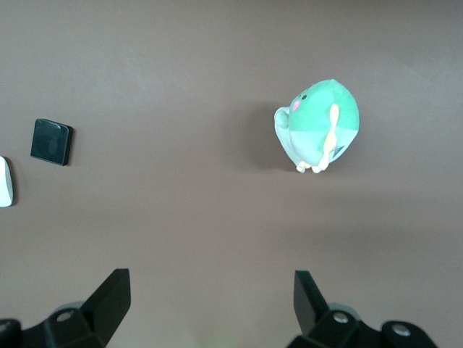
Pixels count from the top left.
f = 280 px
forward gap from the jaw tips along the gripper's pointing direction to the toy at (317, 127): 244 mm
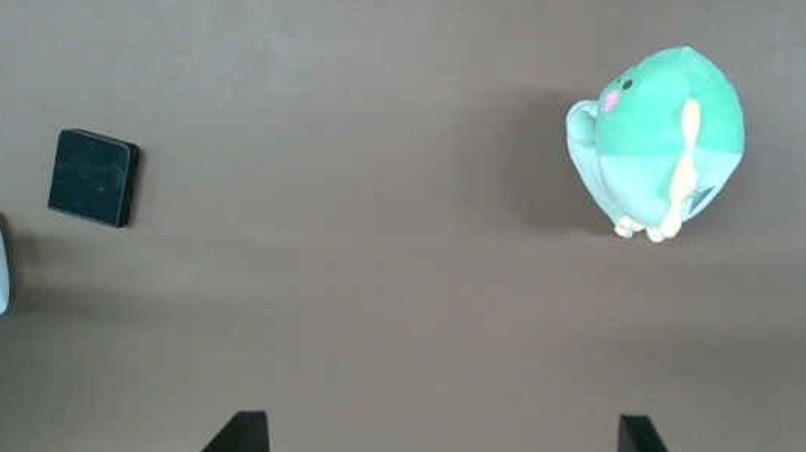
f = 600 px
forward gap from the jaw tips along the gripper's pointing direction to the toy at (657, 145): 243 mm
